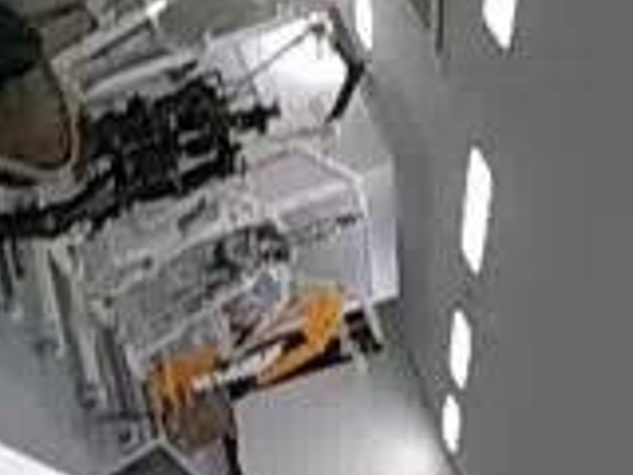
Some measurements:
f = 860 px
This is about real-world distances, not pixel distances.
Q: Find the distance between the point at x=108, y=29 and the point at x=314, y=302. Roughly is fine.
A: 3.0 m
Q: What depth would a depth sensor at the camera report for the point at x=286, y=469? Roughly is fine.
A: 7.3 m
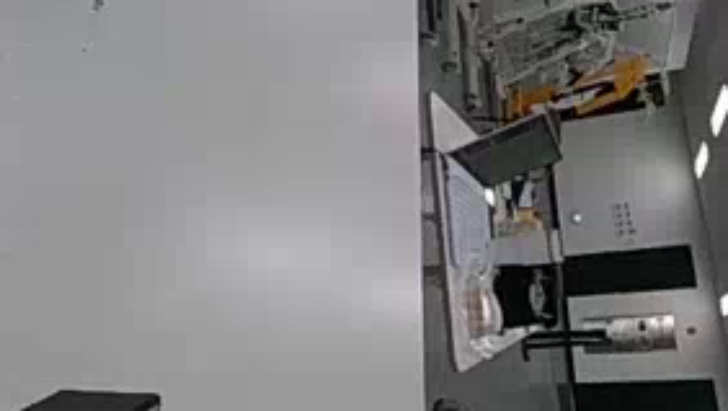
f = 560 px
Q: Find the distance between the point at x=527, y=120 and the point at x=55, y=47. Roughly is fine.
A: 1.0 m
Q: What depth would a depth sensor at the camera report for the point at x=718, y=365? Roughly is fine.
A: 7.3 m
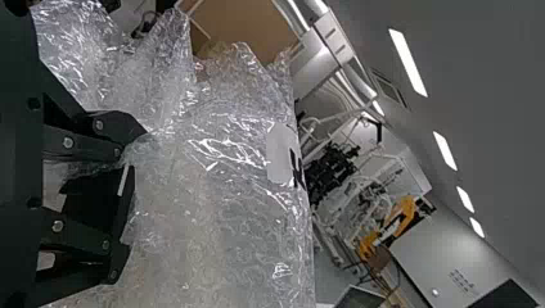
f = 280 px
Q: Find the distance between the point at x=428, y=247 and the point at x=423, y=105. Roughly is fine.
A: 6.4 m
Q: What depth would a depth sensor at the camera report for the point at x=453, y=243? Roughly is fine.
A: 8.7 m
